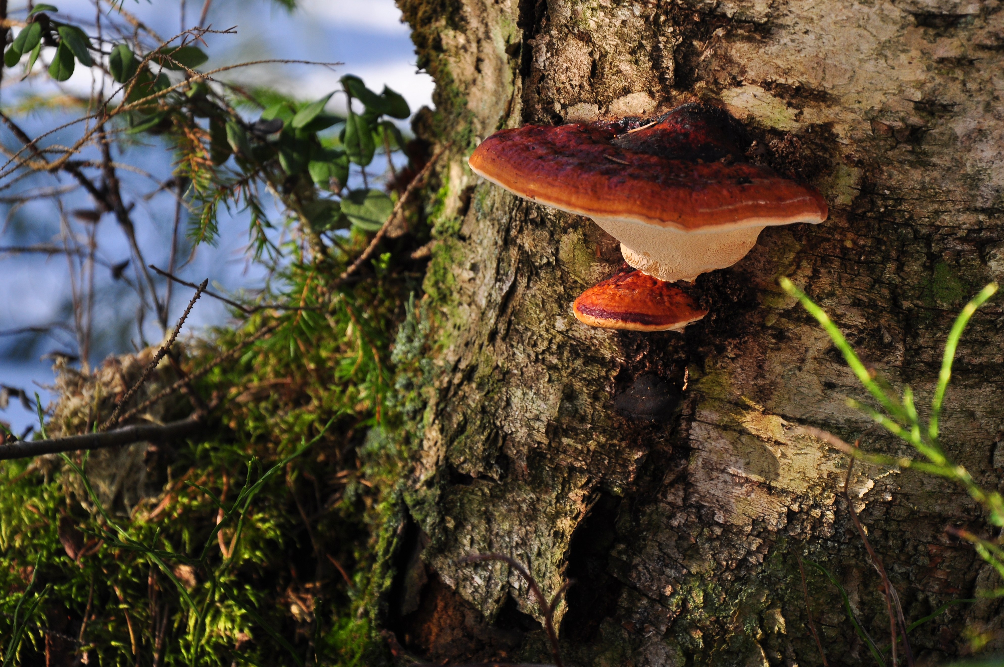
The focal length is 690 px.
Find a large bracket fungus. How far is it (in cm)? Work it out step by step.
Position in the image: (653, 188)
Edge pixels: (472, 155), (824, 218)
Apparent span = √((824 − 472)² + (218 − 155)²) = 358 px
True span ≈ 14.5 cm
Distance = focal length × true span ÷ apparent span = 690 × 14.5 ÷ 358 = 27.9 cm
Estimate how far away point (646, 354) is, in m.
0.36
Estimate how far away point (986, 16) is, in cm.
27.9
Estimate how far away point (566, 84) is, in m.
0.36
